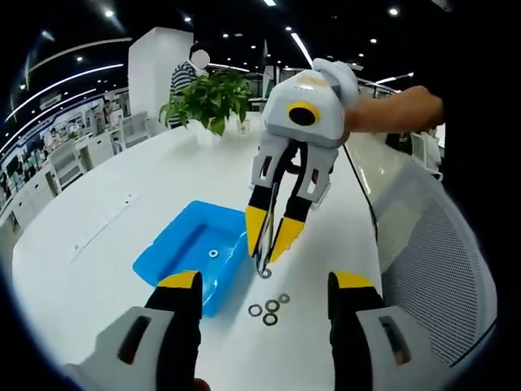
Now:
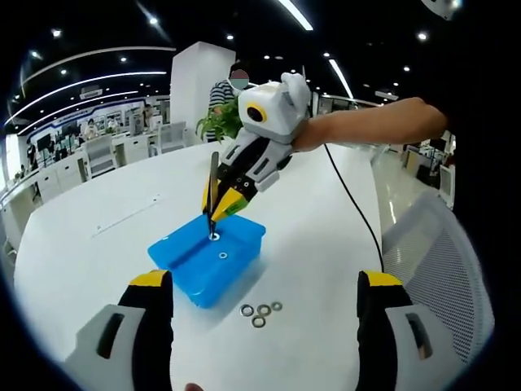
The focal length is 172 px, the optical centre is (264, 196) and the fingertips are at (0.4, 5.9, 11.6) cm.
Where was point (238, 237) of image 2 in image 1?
[225, 230]
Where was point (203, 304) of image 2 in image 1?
[210, 312]
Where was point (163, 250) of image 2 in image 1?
[149, 259]
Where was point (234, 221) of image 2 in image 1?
[215, 212]
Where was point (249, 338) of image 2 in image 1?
[261, 338]
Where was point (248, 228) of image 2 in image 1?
[231, 218]
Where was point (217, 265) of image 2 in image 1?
[211, 266]
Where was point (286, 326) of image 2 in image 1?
[298, 318]
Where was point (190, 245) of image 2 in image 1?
[177, 247]
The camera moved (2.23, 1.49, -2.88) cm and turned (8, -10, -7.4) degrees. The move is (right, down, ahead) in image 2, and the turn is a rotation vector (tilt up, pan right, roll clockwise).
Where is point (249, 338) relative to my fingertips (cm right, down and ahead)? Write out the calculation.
In image 1: (261, 338)
Lens distortion: significant, but it mostly cancels in the depth
Without the rotation = (261, 338) rotated by (-8, 10, 7.4) degrees = (270, 385)
Disparity in y = 385 − 338 = 47 px
Pixels from centre = 385 − 196 = 189 px
Depth = (focal length × move down − pixels from centre × move ahead) ÷ disparity = (172 × 1.49 − 189 × (-2.88)) ÷ 47 = (256.28 − (-544.32)) ÷ 47 = 800.6 ÷ 47 = 17.0 cm
Right of the camera ≈ -1.9 cm
Down from the camera ≈ 18.8 cm
Offset = (right, down, depth) − fingertips = (-1.9, 18.8, 17.0) − (0.4, 5.9, 11.6) = (-2.3, 12.9, 5.4) cm
Between the fingers? no
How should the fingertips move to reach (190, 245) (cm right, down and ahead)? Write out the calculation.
In image 1: (177, 247)
Lens distortion: significant, but it mostly cancels in the depth
Without the rotation = (177, 247) rotated by (-8, 10, 7.4) degrees = (202, 260)
Disparity in y = 260 − 245 = 15 px
Pixels from centre = 260 − 196 = 64 px
Depth = (focal length × move down − pixels from centre × move ahead) ÷ disparity = (172 × 1.49 − 64 × (-2.88)) ÷ 15 = (256.28 − (-184.32)) ÷ 15 = 440.6 ÷ 15 = 29.4 cm
Right of the camera ≈ -13.7 cm
Down from the camera ≈ 9.2 cm
Offset = (right, down, depth) − fingertips = (-13.7, 9.2, 29.4) − (0.4, 5.9, 11.6) = (-14.1, 3.3, 17.8) cm
Between the fingers? no
